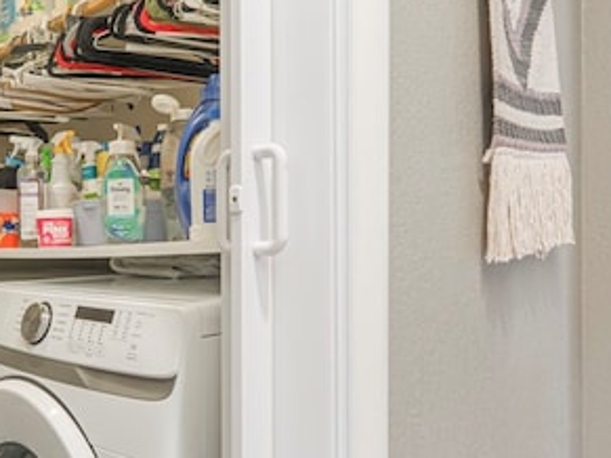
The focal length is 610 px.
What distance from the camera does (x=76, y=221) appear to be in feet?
4.32

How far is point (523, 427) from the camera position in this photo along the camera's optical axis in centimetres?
110

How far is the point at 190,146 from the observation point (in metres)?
1.14

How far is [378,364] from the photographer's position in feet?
2.38

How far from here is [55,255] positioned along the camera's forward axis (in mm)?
1265

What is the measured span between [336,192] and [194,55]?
75 centimetres

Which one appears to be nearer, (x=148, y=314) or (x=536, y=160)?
(x=148, y=314)

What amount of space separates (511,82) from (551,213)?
0.23 m

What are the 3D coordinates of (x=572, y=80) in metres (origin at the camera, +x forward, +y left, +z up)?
(1.32, -0.51, 0.28)

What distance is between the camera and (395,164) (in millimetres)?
783

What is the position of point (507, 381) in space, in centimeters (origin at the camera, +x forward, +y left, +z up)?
(105, -32, -25)

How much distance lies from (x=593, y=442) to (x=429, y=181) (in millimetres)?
788

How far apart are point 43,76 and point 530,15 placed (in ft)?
3.44

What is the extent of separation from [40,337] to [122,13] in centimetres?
68

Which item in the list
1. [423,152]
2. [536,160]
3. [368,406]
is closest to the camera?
[368,406]

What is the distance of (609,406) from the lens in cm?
130

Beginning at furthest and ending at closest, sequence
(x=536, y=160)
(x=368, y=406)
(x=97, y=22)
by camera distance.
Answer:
(x=97, y=22)
(x=536, y=160)
(x=368, y=406)

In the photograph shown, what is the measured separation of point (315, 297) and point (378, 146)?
0.19m

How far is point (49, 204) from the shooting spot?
141cm

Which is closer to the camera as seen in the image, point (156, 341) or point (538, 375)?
point (156, 341)

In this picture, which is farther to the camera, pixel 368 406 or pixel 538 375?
pixel 538 375

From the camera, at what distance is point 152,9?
3.88 ft

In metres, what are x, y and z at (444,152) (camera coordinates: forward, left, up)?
(0.88, -0.18, 0.10)
